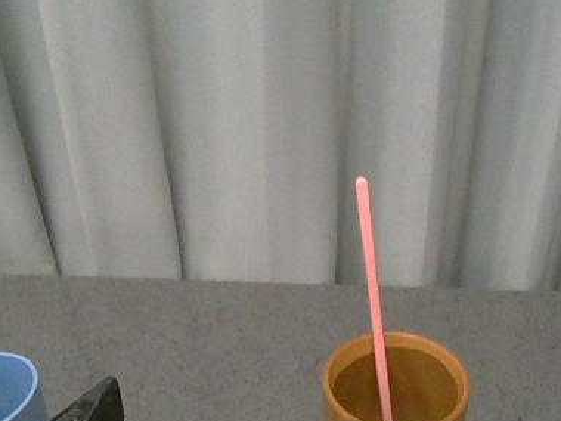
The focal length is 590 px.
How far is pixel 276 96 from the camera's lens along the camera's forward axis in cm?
54.5

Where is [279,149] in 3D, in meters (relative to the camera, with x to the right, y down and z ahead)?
(0.000, -0.057, 0.569)

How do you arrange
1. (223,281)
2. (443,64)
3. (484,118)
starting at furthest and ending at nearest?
1. (223,281)
2. (484,118)
3. (443,64)

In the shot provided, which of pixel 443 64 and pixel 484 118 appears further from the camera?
pixel 484 118

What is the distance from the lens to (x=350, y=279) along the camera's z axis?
0.666 m

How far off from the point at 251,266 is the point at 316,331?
4.75 inches

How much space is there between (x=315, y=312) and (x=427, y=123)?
213 millimetres

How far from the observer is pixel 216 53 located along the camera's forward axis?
55.3 centimetres

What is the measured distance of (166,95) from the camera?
1.938 feet

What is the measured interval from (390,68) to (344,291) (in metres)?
0.230

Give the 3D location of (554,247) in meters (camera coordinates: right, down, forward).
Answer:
(0.299, 0.040, 0.626)

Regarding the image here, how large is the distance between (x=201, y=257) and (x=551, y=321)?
373mm

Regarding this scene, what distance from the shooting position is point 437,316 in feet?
1.893

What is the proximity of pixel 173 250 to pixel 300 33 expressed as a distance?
0.267 m

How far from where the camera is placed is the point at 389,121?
0.570 m

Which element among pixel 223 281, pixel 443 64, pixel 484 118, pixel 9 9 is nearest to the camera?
pixel 443 64

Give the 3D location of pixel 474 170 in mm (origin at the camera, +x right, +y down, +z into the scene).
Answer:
(209, -43, 631)

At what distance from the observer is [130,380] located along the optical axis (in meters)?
0.507

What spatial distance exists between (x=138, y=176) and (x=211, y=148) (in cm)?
7.8

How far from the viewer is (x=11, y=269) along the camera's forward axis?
2.199 feet

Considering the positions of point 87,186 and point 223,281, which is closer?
point 87,186

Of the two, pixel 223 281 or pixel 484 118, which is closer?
pixel 484 118

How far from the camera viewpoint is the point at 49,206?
0.648 m
